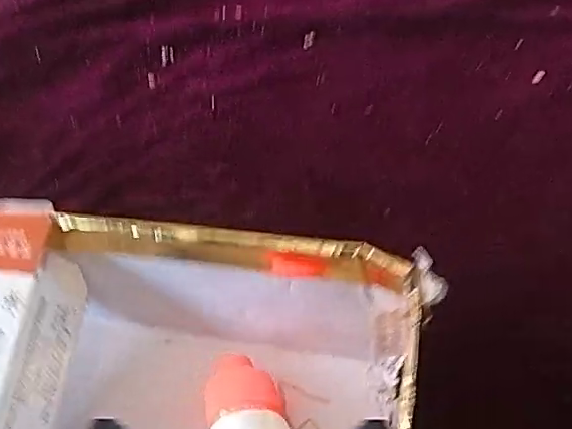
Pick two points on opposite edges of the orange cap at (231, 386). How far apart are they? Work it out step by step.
Real span ≈ 2.0 cm
Edges: (204, 390), (276, 382)
Span in pixels = √((276 - 204)² + (390 - 382)²) = 72 px
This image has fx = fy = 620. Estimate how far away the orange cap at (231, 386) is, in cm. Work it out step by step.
Depth = focal length · real span / span in pixels = 620 · 2.0 / 72 = 17.2 cm
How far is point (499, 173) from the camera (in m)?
0.206
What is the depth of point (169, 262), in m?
0.180
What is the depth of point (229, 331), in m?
0.194
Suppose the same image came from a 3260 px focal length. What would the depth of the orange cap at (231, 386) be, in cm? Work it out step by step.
Depth = focal length · real span / span in pixels = 3260 · 2.0 / 72 = 90.6 cm
